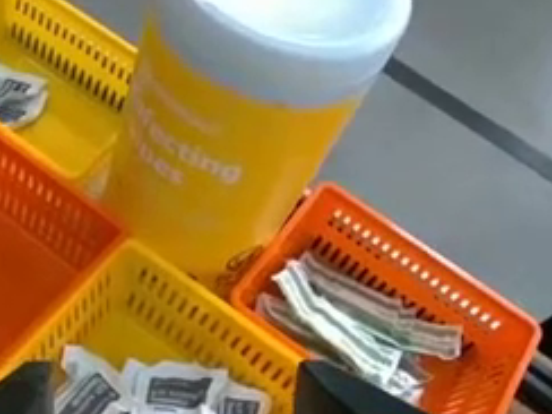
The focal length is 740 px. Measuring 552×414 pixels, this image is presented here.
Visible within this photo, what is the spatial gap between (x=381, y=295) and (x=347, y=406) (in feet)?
1.31

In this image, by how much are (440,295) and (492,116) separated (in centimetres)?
167.9

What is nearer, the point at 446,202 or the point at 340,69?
the point at 340,69

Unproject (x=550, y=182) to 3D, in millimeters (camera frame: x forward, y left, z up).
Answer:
(1989, -655, 55)

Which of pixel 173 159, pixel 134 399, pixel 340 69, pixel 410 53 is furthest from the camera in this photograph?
pixel 410 53

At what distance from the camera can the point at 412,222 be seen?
1757mm

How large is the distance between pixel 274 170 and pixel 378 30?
0.08 m

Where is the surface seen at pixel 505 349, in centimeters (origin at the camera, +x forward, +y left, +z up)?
(46.2, -13.1, -8.5)

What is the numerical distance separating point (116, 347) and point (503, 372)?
21.9 centimetres

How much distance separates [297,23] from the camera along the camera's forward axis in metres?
0.29

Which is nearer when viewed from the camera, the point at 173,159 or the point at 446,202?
the point at 173,159

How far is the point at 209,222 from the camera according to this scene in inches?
14.69

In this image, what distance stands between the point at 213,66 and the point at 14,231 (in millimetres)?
206

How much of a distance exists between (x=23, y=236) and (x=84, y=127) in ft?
0.33

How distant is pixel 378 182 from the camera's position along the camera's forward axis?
1793 millimetres

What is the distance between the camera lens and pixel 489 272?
1.75 meters

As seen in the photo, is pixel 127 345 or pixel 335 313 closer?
pixel 127 345

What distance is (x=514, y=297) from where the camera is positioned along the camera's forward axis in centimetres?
173.0

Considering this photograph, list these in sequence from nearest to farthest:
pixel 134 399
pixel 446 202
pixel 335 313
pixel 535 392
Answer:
pixel 134 399, pixel 335 313, pixel 535 392, pixel 446 202

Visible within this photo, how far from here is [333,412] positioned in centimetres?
9.2

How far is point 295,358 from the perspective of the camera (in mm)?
388

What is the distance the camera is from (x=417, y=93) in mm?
2020

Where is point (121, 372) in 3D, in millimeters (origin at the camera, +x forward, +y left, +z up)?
(398, 86, -92)
